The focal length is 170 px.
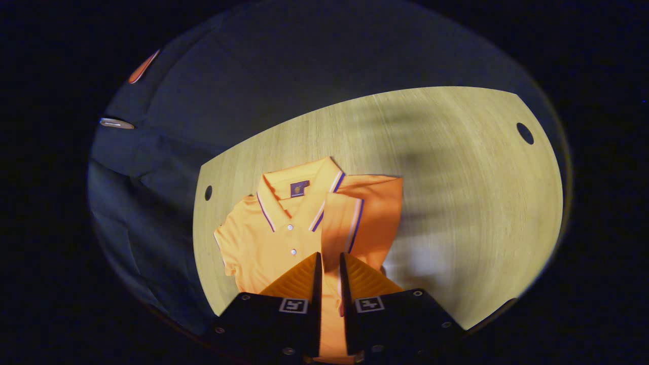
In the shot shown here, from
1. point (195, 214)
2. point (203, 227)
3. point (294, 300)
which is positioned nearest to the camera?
point (294, 300)

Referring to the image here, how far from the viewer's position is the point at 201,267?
0.37 meters

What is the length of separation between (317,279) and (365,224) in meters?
0.12

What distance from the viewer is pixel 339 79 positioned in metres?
0.22

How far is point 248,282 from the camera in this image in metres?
0.26

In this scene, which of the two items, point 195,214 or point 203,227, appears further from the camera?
point 195,214

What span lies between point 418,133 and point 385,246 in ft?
0.64

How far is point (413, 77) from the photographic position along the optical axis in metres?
0.19

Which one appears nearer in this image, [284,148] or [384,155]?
[384,155]

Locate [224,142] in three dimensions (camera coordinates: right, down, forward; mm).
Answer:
(-293, -149, 391)

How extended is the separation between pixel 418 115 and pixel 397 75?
92 mm

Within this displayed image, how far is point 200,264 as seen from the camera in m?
0.38

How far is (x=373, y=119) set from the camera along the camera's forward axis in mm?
251

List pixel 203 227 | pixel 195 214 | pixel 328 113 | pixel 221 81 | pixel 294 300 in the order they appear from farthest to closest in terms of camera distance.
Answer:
1. pixel 195 214
2. pixel 203 227
3. pixel 328 113
4. pixel 221 81
5. pixel 294 300

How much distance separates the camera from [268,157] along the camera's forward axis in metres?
0.33

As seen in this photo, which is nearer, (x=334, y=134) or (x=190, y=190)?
(x=334, y=134)

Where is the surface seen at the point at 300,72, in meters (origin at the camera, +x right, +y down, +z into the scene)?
(-0.039, -0.206, 0.195)

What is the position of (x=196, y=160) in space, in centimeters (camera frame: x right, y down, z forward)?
(-48.2, -11.1, 45.9)

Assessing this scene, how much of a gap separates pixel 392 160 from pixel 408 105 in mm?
133

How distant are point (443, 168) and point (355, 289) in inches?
8.17

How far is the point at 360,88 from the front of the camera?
0.806 feet

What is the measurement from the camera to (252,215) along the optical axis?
0.950 feet
